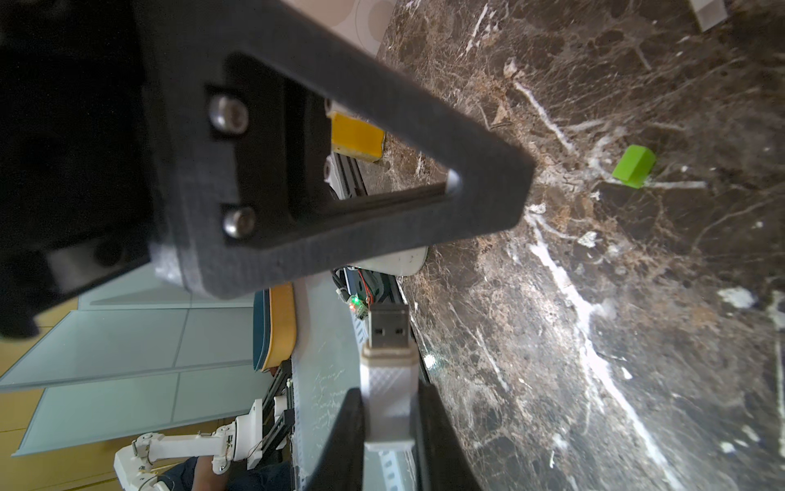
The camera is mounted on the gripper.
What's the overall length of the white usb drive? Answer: 48 mm
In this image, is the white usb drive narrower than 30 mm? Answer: yes
